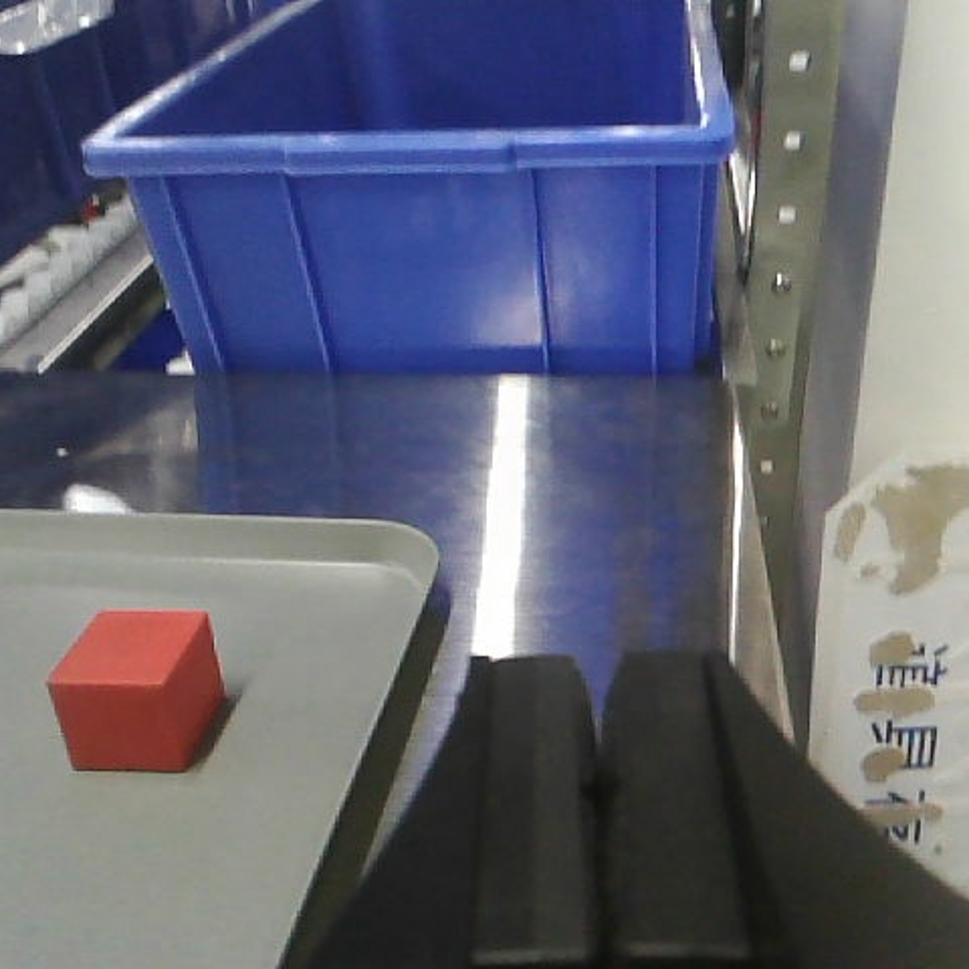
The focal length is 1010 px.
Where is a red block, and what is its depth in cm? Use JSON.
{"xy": [138, 691], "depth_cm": 30.4}
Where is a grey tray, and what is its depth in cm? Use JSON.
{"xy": [79, 869], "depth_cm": 29.1}
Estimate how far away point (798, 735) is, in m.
0.979
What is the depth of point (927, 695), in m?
0.919
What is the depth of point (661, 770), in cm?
9.7
